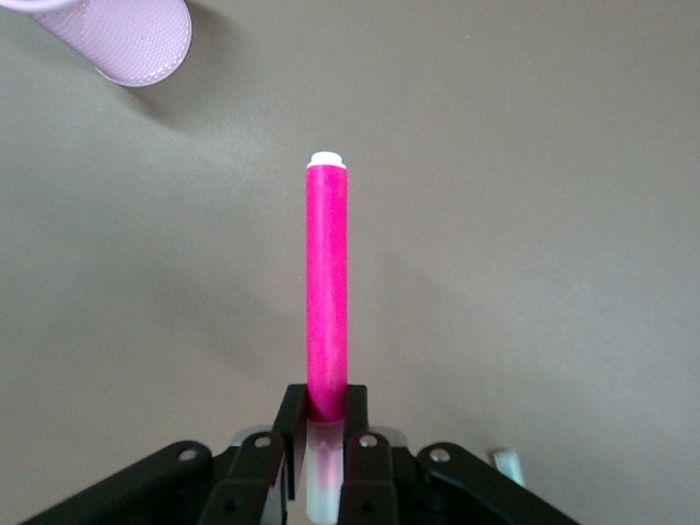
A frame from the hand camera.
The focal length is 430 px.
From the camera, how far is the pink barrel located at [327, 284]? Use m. ~0.15 metres
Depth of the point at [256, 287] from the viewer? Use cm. ~31 centimetres
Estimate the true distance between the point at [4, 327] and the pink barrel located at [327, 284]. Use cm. ~31 centimetres
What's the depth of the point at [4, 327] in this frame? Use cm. ~32 centimetres
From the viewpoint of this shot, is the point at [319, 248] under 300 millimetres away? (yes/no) yes
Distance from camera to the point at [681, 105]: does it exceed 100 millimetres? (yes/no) yes
